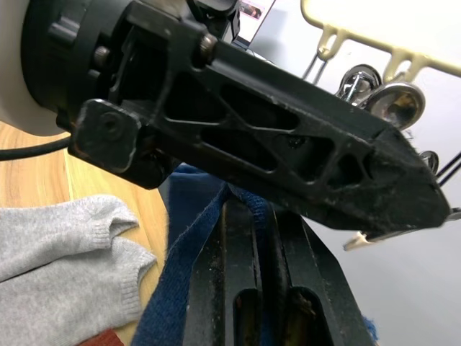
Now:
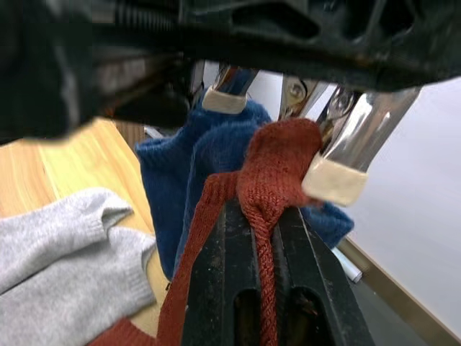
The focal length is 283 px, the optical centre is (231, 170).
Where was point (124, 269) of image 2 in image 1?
[120, 281]
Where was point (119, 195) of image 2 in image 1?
[128, 207]
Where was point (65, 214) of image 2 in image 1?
[76, 215]
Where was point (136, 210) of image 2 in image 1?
[141, 225]
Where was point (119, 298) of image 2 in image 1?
[110, 309]
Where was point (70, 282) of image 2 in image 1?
[68, 283]
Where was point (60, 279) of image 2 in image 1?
[59, 278]
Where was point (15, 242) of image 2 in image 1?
[25, 233]
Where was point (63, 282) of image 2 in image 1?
[61, 282]
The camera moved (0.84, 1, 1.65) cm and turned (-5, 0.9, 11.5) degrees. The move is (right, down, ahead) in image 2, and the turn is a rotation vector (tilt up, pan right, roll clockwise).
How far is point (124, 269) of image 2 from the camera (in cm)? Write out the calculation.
In image 1: (120, 281)
Lens distortion: small
Without the rotation = (120, 281) rotated by (5, -0.9, -11.5) degrees = (140, 274)
Disparity in x = 140 − 124 = 16 px
Pixels from centre = 140 − 231 = -91 px
Depth = (focal length × move right − pixels from centre × move ahead) ÷ disparity = (283 × 0.84 − (-91) × 1.65) ÷ 16 = (237.72 − (-150.15)) ÷ 16 = 387.87 ÷ 16 = 24.2 cm
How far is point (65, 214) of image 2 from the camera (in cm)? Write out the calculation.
In image 1: (76, 215)
Lens distortion: small
Without the rotation = (76, 215) rotated by (5, -0.9, -11.5) degrees = (82, 221)
Disparity in x = 82 − 65 = 17 px
Pixels from centre = 82 − 231 = -149 px
Depth = (focal length × move right − pixels from centre × move ahead) ÷ disparity = (283 × 0.84 − (-149) × 1.65) ÷ 17 = (237.72 − (-245.85)) ÷ 17 = 483.57 ÷ 17 = 28.4 cm
